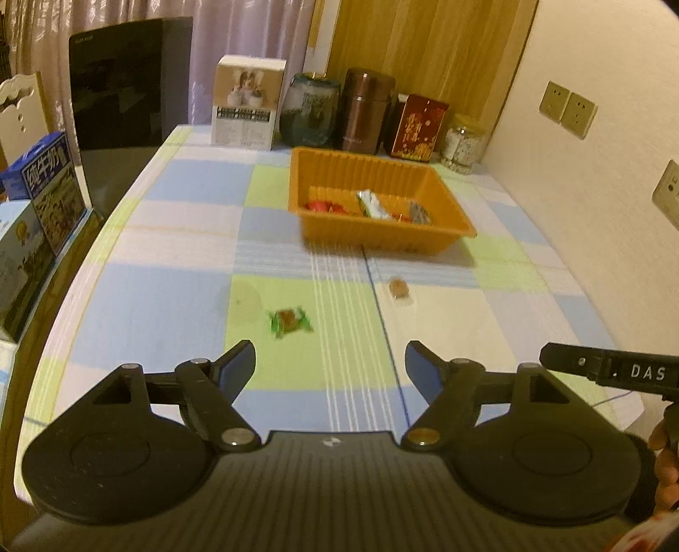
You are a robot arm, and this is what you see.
direct distance the tray located at 441,244–the point at 308,15: 1279 mm.
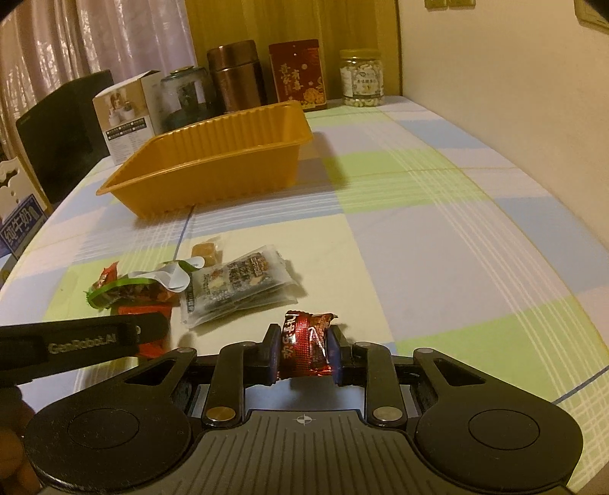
direct distance the point at 141,85–the dark-red candy located at 305,345: 605 mm.
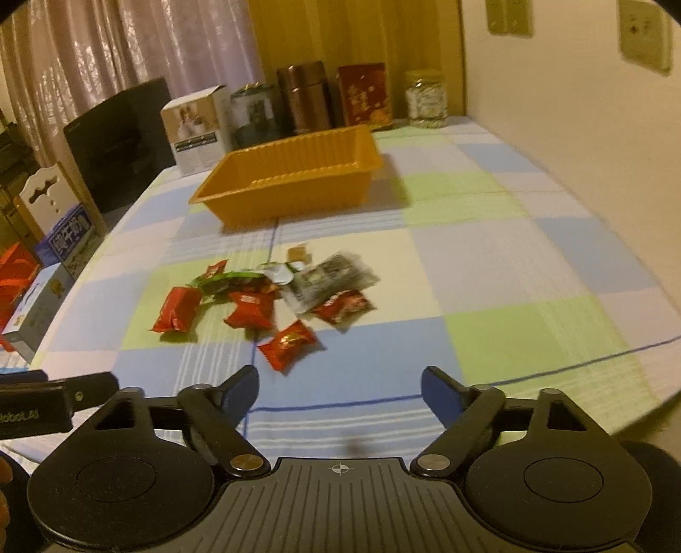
direct distance the empty orange tray located at 294,187–the small red candy located at 290,343: 226 mm.
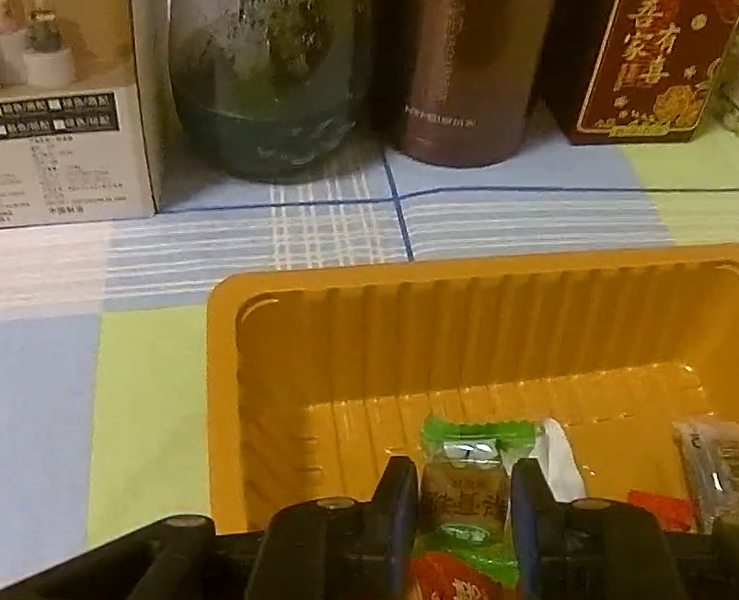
direct distance the green-wrapped candy located at 472,479–the point at 402,61: 307 mm.
